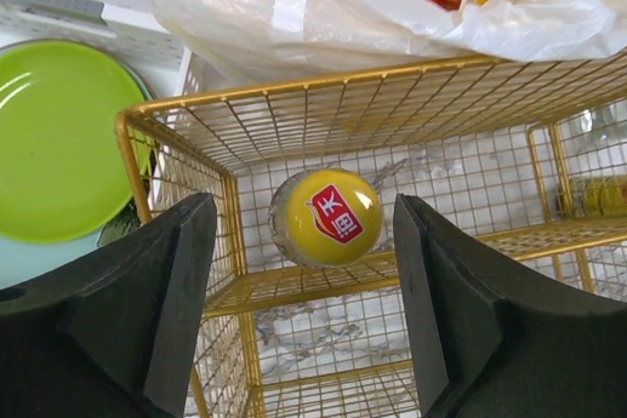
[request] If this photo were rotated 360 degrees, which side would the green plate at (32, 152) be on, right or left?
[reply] left
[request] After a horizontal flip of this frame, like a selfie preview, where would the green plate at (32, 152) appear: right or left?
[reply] right
